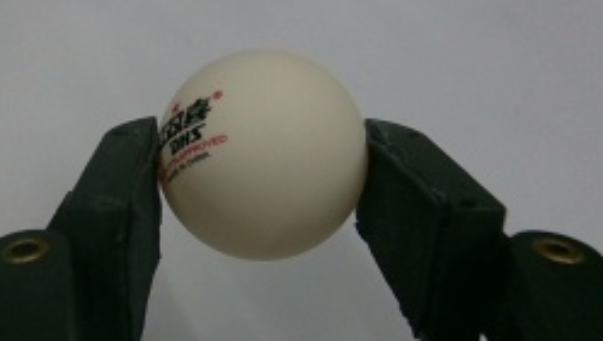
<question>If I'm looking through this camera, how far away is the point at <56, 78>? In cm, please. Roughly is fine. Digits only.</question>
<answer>18</answer>
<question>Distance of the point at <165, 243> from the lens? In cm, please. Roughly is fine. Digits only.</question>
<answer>16</answer>
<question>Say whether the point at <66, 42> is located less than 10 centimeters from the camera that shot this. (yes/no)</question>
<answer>no</answer>
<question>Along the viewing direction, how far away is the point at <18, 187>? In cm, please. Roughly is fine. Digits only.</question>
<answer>16</answer>
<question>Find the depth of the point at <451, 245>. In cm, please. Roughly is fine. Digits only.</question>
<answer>7</answer>
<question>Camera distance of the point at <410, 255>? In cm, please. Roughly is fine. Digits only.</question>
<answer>8</answer>
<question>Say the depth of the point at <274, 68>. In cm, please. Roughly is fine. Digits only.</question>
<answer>8</answer>
